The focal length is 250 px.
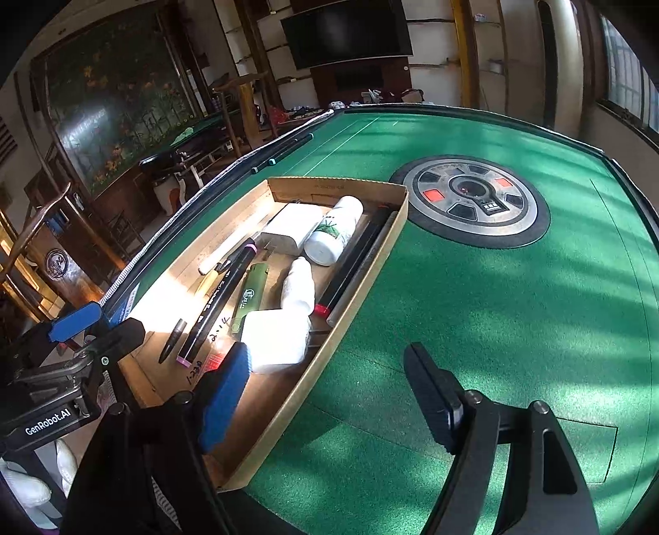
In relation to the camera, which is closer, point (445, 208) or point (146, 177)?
point (445, 208)

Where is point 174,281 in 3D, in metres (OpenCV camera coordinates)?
(-0.178, 0.005, 0.255)

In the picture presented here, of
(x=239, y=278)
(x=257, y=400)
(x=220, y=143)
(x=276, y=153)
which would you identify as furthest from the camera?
(x=220, y=143)

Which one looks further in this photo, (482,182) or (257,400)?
(482,182)

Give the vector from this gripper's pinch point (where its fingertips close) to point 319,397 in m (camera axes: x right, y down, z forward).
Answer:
(-0.007, 0.049, 0.036)

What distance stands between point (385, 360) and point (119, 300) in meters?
0.38

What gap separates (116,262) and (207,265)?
0.77 metres

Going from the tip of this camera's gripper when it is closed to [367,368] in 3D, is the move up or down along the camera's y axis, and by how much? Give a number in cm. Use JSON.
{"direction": "down", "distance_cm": 2.9}

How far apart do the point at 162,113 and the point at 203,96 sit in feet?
2.18

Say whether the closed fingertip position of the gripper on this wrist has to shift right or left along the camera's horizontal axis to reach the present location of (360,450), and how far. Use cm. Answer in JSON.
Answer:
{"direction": "right", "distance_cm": 2.0}

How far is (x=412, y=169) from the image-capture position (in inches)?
13.54

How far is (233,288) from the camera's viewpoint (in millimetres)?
242

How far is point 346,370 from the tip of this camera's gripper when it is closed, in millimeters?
57

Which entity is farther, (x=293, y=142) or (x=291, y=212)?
(x=293, y=142)

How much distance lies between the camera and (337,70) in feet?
6.41

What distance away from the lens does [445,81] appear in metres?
1.61

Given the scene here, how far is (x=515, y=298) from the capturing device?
176mm

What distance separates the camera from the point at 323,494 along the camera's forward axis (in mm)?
118

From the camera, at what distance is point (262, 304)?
227 millimetres

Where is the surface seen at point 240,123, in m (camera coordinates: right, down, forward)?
(-0.542, -0.947, 1.285)

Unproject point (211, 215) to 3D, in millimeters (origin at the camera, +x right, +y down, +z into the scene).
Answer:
(-198, -106, 389)

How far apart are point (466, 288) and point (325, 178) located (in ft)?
0.65

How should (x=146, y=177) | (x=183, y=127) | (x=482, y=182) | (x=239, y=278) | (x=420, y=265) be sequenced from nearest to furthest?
(x=420, y=265) < (x=239, y=278) < (x=482, y=182) < (x=146, y=177) < (x=183, y=127)

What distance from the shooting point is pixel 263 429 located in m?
0.15

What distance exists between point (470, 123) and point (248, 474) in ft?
2.41

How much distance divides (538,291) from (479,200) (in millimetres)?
147

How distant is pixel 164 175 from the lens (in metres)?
1.59
